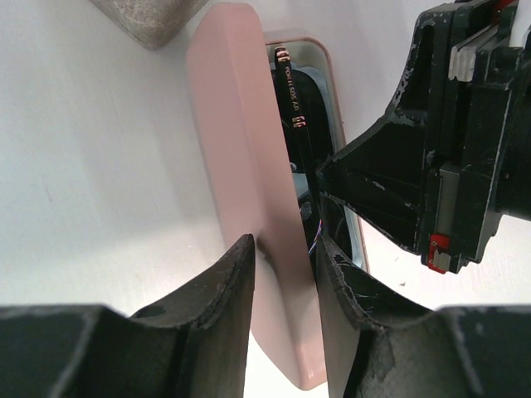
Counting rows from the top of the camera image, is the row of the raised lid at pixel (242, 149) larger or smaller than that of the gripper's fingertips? smaller
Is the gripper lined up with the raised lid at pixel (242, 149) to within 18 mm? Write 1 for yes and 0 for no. 0
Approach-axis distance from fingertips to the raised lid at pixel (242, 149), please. 21 mm
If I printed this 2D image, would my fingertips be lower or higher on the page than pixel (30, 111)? lower
